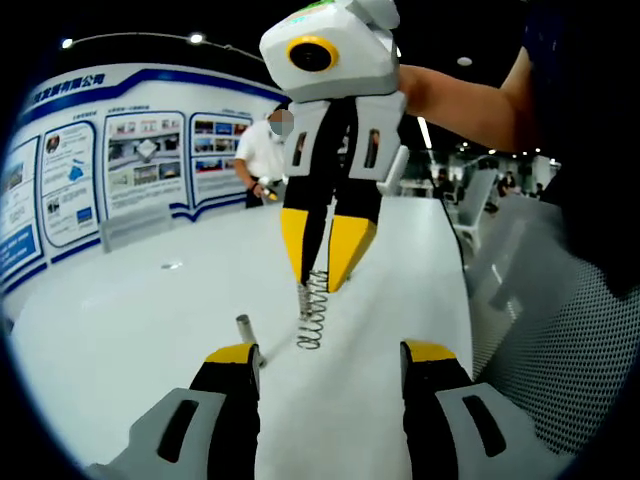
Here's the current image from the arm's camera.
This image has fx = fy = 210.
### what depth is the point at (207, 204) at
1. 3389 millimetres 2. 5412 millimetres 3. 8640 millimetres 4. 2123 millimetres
4

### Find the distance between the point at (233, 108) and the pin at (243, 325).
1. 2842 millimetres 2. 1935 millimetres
1

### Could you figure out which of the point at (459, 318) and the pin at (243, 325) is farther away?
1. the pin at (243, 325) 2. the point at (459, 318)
2

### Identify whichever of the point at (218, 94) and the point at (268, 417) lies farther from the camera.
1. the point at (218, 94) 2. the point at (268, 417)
1

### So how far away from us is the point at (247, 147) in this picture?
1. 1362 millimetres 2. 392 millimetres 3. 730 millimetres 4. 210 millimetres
1

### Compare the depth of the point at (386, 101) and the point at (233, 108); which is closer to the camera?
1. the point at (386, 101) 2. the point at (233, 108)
1

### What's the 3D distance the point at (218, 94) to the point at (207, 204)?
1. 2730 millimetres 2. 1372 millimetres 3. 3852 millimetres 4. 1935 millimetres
2

